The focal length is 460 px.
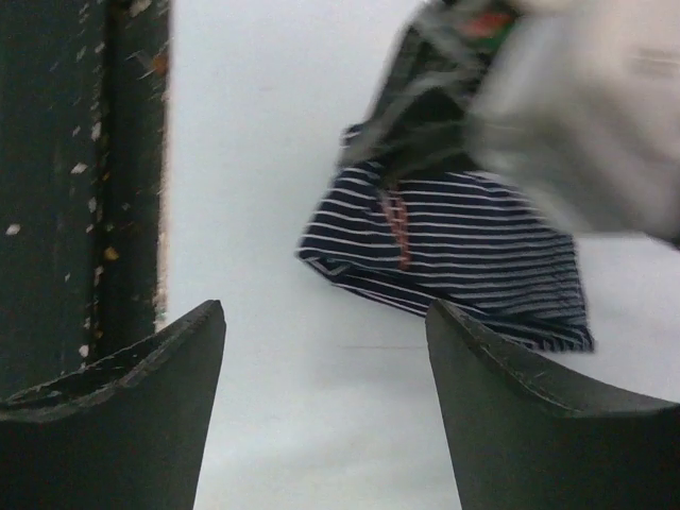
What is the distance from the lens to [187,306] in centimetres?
22.2

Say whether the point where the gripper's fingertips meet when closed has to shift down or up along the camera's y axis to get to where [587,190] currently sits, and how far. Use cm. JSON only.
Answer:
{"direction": "up", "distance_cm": 3.1}

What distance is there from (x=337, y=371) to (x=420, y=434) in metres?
0.06

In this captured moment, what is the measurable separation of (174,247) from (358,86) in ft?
0.48

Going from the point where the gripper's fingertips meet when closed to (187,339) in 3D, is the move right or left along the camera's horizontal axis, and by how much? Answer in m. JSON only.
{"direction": "left", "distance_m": 0.031}

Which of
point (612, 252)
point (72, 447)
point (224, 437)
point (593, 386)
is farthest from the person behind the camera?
point (612, 252)

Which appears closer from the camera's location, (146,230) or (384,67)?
(146,230)

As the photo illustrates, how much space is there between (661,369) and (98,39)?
43.2 centimetres

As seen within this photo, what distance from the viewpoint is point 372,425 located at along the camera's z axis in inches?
9.89

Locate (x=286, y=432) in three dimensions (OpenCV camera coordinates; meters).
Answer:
(-0.028, 0.091, 0.232)

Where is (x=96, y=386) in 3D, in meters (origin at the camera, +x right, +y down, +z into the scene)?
(-0.042, 0.023, 0.077)

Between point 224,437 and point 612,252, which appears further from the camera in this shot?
point 612,252

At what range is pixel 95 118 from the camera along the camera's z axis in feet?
0.71

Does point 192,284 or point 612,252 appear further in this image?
point 612,252

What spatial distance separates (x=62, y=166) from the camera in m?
0.21

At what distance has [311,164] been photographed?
0.854 ft

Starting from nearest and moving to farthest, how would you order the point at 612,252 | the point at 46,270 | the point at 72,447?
1. the point at 72,447
2. the point at 46,270
3. the point at 612,252

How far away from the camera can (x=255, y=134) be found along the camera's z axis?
0.25 metres

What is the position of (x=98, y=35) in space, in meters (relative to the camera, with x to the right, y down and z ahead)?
(-0.120, -0.109, 0.222)

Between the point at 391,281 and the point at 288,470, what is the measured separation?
0.11 metres

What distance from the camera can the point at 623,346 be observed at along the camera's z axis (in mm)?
338

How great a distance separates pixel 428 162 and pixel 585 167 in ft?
0.39

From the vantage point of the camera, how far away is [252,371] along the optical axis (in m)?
0.23

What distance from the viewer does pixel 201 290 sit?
8.91 inches

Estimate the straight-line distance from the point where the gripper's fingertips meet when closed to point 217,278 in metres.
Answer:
0.10

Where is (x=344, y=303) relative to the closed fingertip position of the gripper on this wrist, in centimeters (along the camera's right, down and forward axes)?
(0.7, 0.9, 10.6)

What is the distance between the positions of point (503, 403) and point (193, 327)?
2.88 inches
